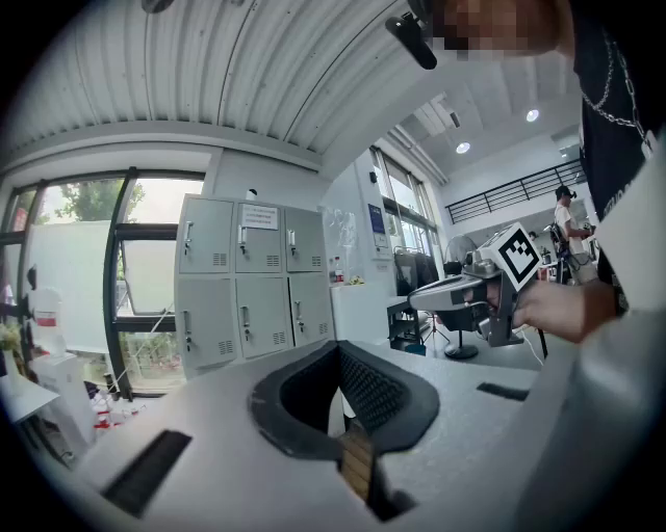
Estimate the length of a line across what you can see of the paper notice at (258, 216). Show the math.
Actual span ~ 22.3 cm
Endpoints: (241, 215), (278, 219)
Span in the image = sqrt((278 - 241)**2 + (219 - 215)**2) = 37 px
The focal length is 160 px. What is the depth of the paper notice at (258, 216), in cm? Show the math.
Depth = focal length * actual span / span in the image = 160 * 22.3 / 37 = 96.4 cm
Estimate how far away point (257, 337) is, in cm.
76.5
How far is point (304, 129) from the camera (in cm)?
137.6
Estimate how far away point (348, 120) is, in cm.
130.4
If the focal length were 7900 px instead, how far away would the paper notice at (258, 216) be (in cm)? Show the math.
Depth = focal length * actual span / span in the image = 7900 * 22.3 / 37 = 4761.4 cm
